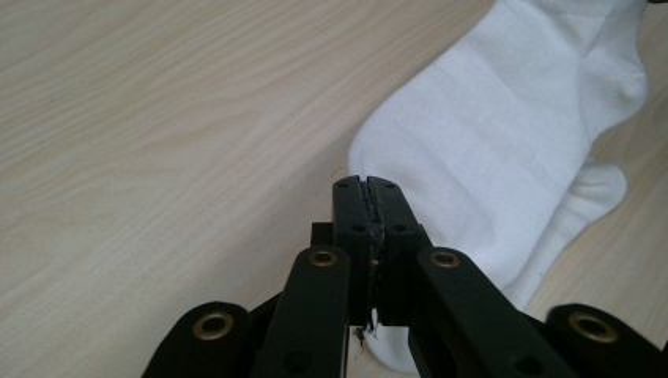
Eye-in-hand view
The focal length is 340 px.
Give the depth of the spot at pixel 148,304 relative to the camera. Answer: The camera is 15.4 cm from the spot at pixel 148,304.
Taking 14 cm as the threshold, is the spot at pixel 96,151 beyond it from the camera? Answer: yes
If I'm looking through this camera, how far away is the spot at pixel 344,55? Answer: Close to 23.1 cm.
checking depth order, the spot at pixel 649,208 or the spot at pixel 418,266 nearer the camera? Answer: The closer one is the spot at pixel 418,266.
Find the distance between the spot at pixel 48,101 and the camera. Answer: It's 19.0 cm away.
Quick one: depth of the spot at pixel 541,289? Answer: About 17.8 cm from the camera.
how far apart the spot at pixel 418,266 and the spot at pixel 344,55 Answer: roughly 19.1 cm
